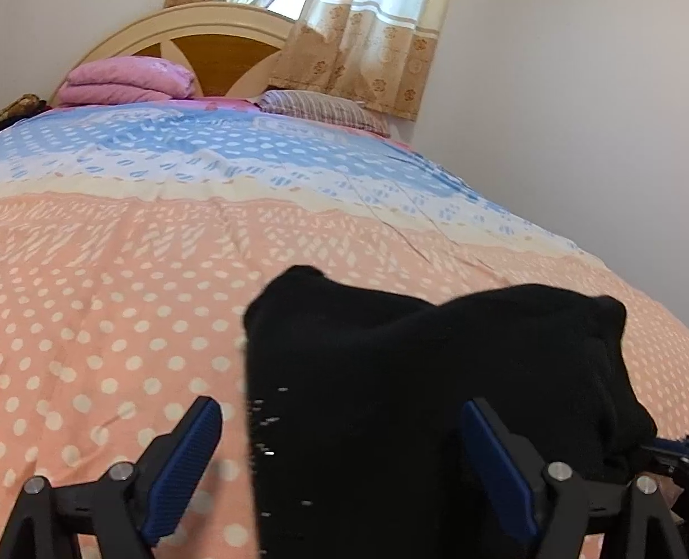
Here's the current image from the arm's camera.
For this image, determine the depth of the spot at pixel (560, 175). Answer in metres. 1.4
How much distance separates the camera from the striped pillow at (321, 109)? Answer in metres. 1.4
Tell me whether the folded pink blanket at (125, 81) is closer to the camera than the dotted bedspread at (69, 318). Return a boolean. False
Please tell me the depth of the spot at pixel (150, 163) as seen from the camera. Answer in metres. 0.5
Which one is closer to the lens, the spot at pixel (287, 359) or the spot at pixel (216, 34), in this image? spot at pixel (287, 359)
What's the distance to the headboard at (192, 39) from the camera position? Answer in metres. 1.3
